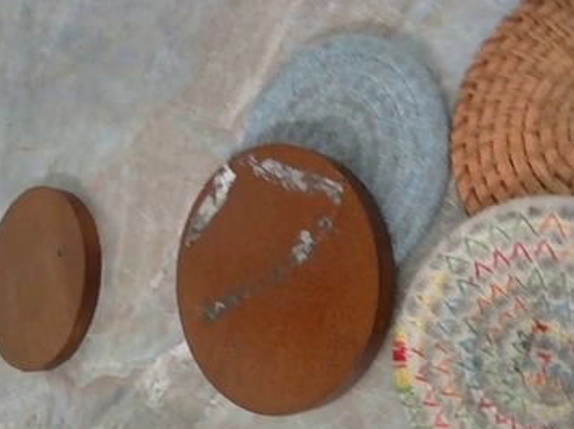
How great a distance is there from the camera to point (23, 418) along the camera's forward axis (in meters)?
0.372

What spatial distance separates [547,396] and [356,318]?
6.8cm

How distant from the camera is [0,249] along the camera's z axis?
39.4 cm

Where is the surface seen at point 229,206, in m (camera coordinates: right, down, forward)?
(-0.025, -0.003, 0.270)

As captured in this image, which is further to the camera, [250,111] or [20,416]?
[20,416]

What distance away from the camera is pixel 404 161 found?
0.775 ft

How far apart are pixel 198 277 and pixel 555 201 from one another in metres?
0.153

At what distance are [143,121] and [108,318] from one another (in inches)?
4.28

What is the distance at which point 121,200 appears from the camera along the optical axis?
0.346 m

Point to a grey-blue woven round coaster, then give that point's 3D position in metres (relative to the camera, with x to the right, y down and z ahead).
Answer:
(364, 113), at (0.030, -0.039, 0.250)

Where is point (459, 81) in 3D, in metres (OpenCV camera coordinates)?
(0.063, -0.049, 0.235)

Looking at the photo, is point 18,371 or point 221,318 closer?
point 221,318

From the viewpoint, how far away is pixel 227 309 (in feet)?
0.874

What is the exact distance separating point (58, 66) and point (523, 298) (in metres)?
0.328

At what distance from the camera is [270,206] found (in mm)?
255

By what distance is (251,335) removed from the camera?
0.842 ft

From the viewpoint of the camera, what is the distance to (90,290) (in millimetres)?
340

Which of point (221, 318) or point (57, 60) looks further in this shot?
point (57, 60)
